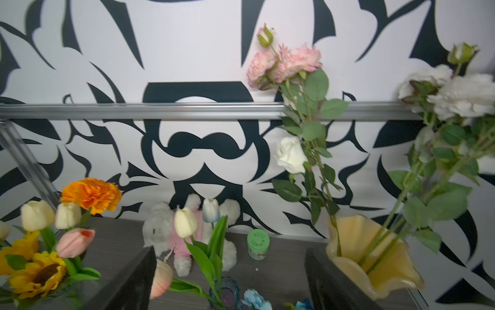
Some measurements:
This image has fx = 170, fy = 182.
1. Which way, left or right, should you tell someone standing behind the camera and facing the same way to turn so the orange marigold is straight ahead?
left
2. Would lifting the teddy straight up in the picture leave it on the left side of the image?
yes
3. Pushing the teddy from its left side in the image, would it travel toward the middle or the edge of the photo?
the middle
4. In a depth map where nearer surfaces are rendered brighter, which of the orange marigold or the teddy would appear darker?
the teddy
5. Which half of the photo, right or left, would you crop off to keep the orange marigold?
right
